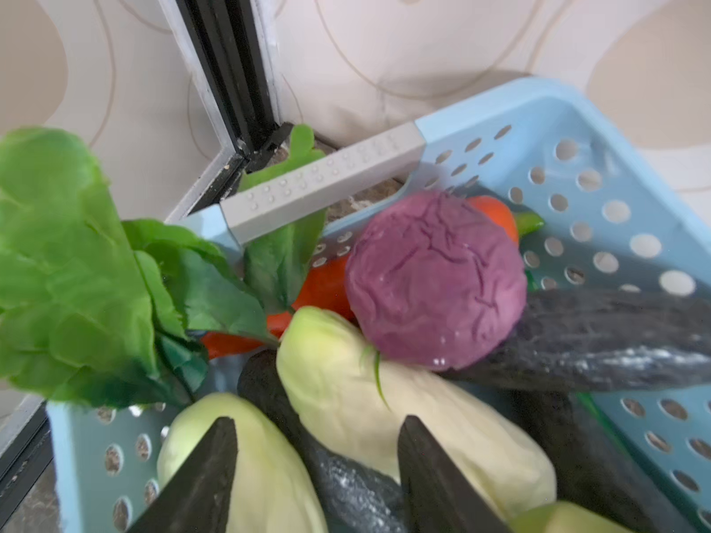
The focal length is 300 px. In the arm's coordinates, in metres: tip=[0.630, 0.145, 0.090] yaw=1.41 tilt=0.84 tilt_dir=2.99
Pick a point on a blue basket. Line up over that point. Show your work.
Blue basket: at (584, 138)
Going straight down, the gripper lands at: (312, 434)
Gap right in the picture ≈ 0.111 m
Gap up in the picture ≈ 0.102 m
Picture right, in the arm's axes = (cos(yaw), sin(yaw)) = (cos(1.41), sin(1.41)) = (0.160, 0.987)
Picture up, in the arm's axes = (-sin(yaw), cos(yaw)) = (-0.987, 0.160)
Move = gap right * picture right + gap up * picture up = 0.111 * (0.160, 0.987) + 0.102 * (-0.987, 0.160) = (-0.083, 0.126) m
New position = tip + move = (0.630, 0.145) + (-0.083, 0.126) = (0.547, 0.271) m
Distance to move = sqrt((-0.083)^2 + 0.126^2) = 0.151 m
Lined up before moving (within 0.02 m)? 0.151 >= 0.02, so no
